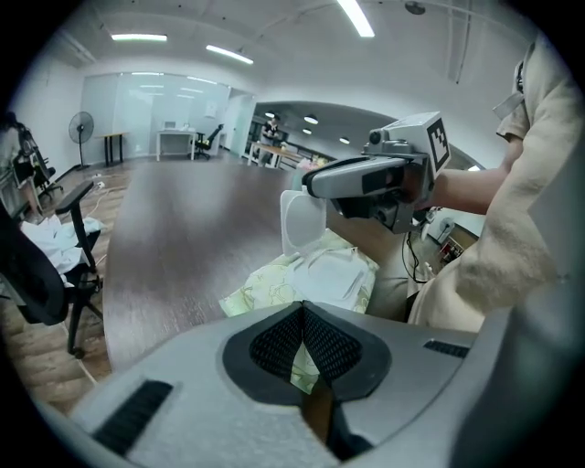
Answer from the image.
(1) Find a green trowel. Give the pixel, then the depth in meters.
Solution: Not in frame
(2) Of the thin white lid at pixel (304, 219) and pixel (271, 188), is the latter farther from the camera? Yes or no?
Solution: Yes
